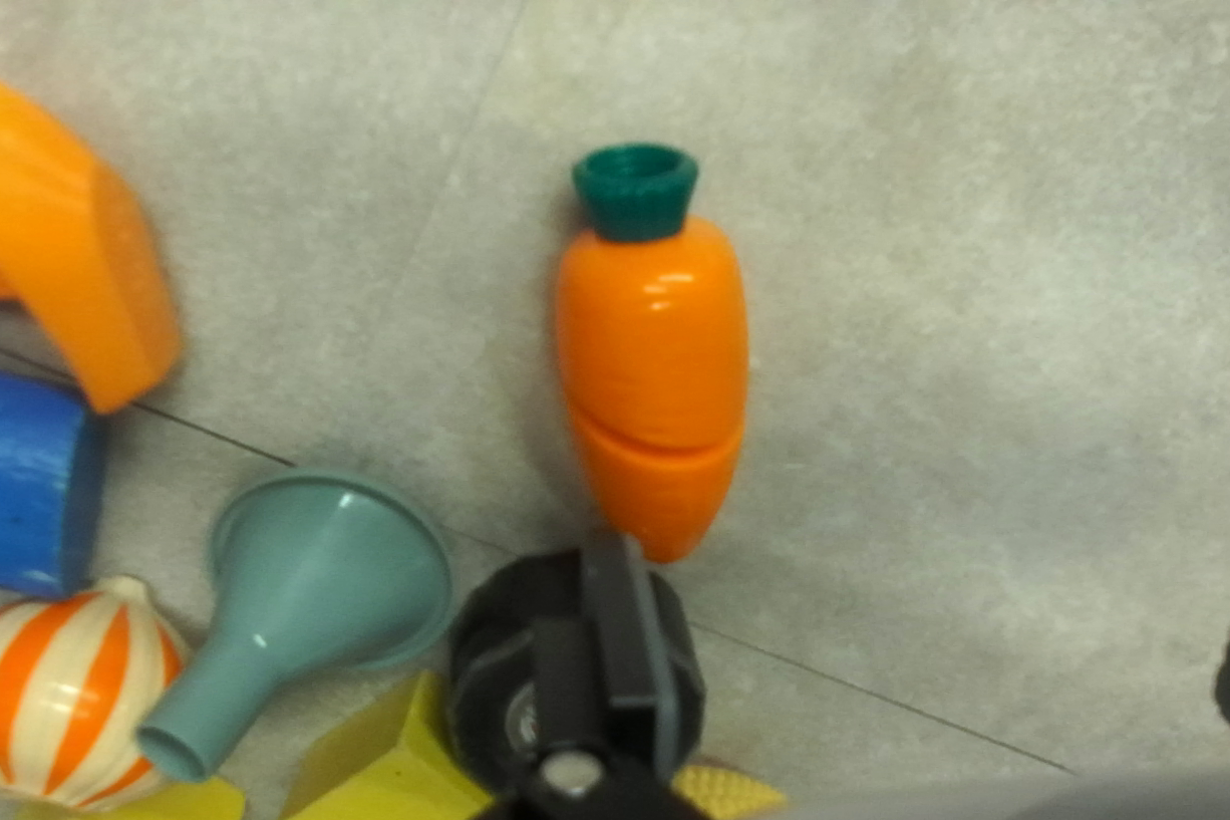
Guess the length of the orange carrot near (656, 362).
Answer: Estimated 7.8 cm.
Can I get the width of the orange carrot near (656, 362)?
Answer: I'd estimate 3.3 cm.
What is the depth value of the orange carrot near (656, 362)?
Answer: Maybe 18.3 cm.
